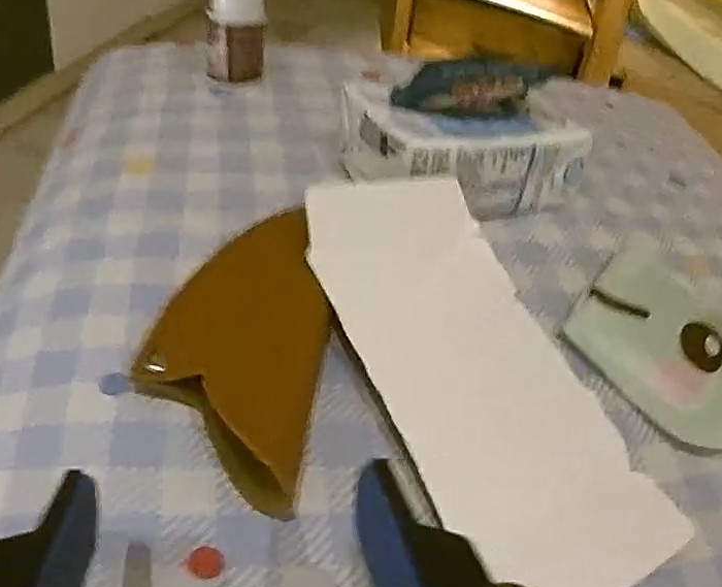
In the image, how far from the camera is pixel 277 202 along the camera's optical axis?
0.269m

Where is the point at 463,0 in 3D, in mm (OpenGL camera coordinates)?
(268, 683, -1380)

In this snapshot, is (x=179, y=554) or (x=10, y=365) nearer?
(x=179, y=554)

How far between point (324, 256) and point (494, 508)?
0.108 metres

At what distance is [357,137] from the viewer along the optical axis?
10.77 inches

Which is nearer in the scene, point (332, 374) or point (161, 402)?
point (161, 402)

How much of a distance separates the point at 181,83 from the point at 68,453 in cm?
25.5

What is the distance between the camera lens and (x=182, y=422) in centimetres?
17.8

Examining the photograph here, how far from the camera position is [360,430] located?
18.8 cm

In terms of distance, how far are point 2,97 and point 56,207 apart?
98.8cm

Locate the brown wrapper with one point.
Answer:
(243, 337)

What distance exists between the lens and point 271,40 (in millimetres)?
1570

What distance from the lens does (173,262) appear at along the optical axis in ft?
0.754

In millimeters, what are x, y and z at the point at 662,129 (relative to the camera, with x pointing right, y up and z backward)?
(233, 123, -434)

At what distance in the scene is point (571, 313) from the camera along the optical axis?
249 mm

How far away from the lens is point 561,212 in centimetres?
30.7

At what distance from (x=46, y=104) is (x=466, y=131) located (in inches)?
46.48

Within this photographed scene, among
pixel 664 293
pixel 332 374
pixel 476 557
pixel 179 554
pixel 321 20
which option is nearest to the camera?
pixel 476 557
